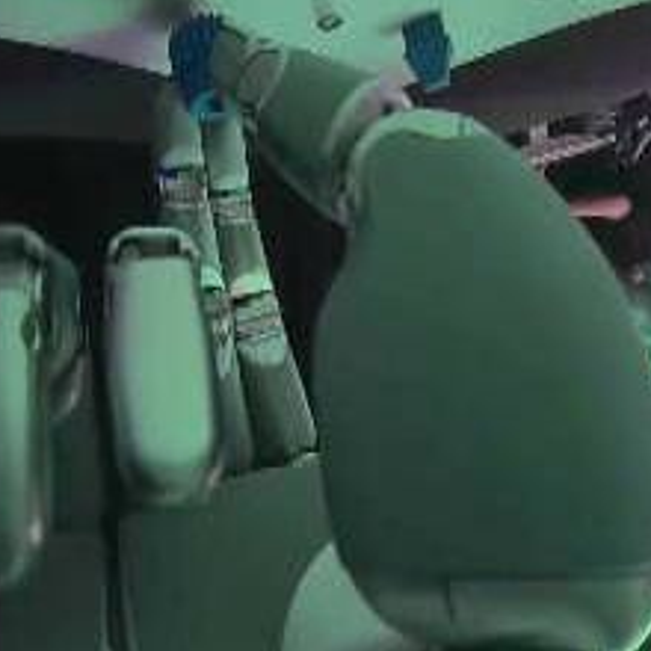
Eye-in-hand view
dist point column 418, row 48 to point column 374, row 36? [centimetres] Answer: 2.1 centimetres
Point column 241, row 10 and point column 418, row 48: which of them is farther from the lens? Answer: point column 418, row 48
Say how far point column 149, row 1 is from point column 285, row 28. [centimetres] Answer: 5.5 centimetres
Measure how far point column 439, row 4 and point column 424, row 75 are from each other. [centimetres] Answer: 2.6 centimetres
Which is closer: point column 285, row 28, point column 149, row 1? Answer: point column 149, row 1
